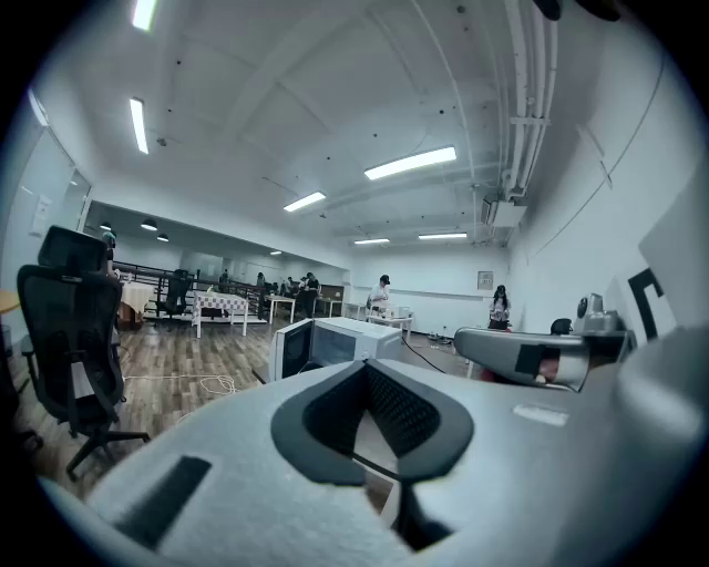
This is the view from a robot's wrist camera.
- Tell me how far into the scene point (468, 276) sits, measured from the camera. Answer in m.
- 4.52 m
- Depth to point (285, 163), please. Answer in m.
- 2.90 m
- From this vantage point, how far off is point (403, 198), in m?
- 3.53 m
- Point (267, 233) nearer to the lens than point (350, 137)?
- no
- Between point (484, 156) and point (401, 204), what's closest to the camera?
- point (484, 156)
